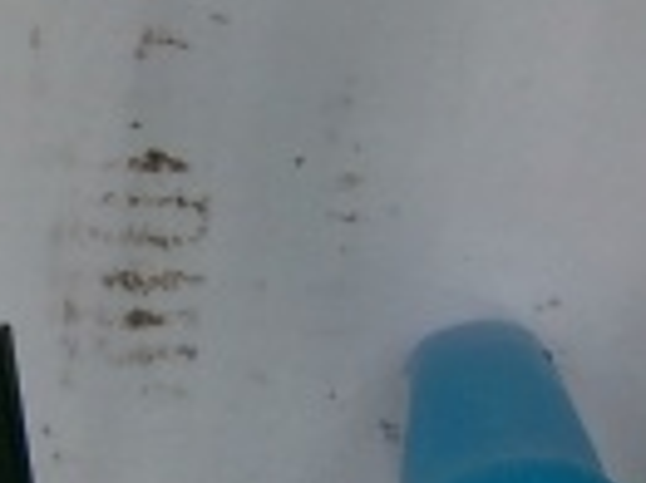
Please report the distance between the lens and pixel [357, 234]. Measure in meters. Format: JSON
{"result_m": 0.312}
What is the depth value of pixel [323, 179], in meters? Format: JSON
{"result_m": 0.312}
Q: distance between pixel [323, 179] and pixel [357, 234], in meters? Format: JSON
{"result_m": 0.018}
